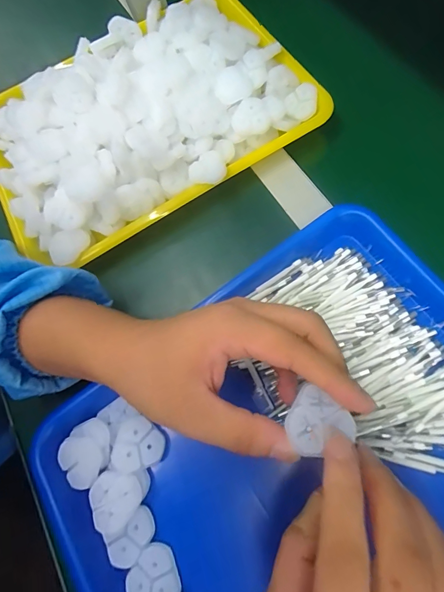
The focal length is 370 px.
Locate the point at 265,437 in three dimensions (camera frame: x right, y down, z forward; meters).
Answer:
(0.024, 0.072, 0.210)

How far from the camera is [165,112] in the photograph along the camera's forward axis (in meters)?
0.337

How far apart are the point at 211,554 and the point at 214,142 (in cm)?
33.4

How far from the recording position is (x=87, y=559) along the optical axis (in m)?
0.303

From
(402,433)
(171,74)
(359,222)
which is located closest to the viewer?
(402,433)

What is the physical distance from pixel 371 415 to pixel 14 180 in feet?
1.239

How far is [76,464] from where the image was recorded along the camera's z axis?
0.313m

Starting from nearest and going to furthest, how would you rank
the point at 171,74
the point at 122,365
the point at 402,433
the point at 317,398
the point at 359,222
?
the point at 317,398 → the point at 122,365 → the point at 402,433 → the point at 359,222 → the point at 171,74

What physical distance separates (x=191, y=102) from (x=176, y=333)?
23.4 centimetres

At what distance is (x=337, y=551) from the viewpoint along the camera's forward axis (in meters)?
0.177

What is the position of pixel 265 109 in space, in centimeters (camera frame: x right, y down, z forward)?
(4.2, -18.2, 33.7)

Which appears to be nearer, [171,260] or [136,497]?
[136,497]

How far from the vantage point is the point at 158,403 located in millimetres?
234

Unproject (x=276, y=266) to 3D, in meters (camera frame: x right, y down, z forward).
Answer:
(0.047, -0.027, 0.317)

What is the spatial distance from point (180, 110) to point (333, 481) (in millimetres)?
317

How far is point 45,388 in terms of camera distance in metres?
0.303

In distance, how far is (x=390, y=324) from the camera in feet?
0.981

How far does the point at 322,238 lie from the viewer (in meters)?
0.322

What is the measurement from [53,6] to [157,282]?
78.4 centimetres

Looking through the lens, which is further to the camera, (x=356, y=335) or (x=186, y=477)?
(x=186, y=477)

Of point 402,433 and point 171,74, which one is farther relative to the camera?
point 171,74

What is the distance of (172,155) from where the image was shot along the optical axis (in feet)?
1.121

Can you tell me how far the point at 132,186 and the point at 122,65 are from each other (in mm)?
128
